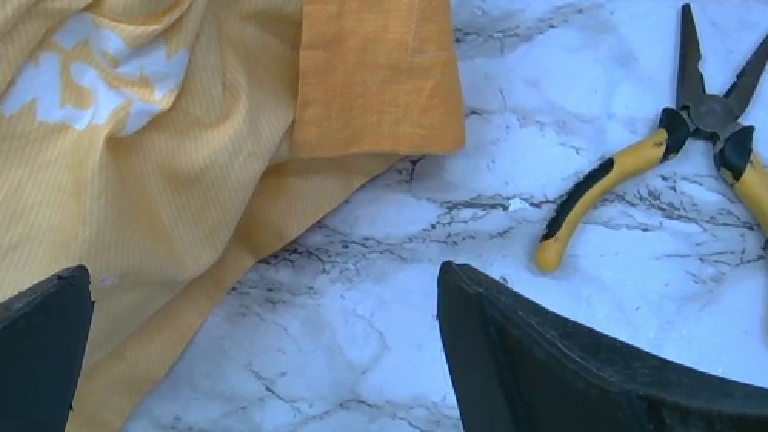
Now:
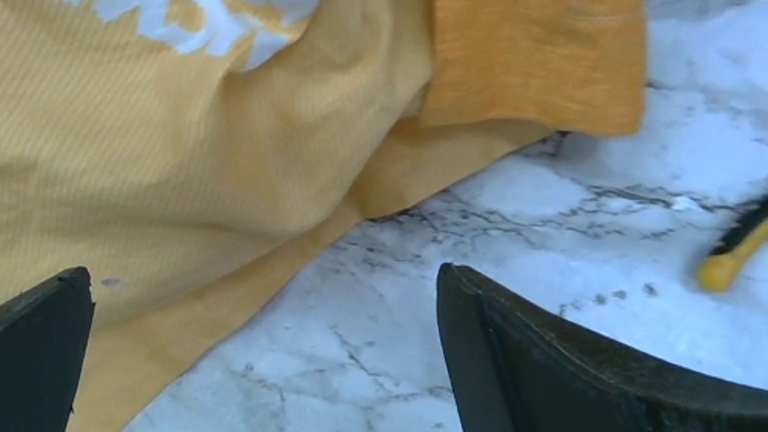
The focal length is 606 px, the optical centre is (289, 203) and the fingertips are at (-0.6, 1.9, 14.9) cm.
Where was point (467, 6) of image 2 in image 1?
[325, 57]
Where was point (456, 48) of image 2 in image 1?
[317, 90]
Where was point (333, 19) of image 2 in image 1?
[198, 88]
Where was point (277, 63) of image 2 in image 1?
[156, 128]
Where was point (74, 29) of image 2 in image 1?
out of view
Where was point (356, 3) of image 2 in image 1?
[216, 75]
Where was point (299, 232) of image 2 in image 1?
[197, 274]
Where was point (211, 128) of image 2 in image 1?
[104, 190]
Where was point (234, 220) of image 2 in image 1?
[139, 269]
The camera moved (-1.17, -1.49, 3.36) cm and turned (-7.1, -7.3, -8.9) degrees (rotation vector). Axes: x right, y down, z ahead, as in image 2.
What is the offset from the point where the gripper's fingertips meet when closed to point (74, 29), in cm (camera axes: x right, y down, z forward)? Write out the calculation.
Same point in image 1: out of view, so can't triangulate
Depth ≈ 17.5 cm
Right of the camera = (x - centre x) · depth / focal length = (74 - 289) · 17.5 / 606 = -6.2 cm
Down from the camera = (y - centre y) · depth / focal length = (29 - 203) · 17.5 / 606 = -5.0 cm
From the fingertips = (right, down, depth) - fingertips = (-6.2, -5.0, 17.5) - (-0.6, 1.9, 14.9) = (-5.6, -6.9, 2.6) cm
Between the fingers? no
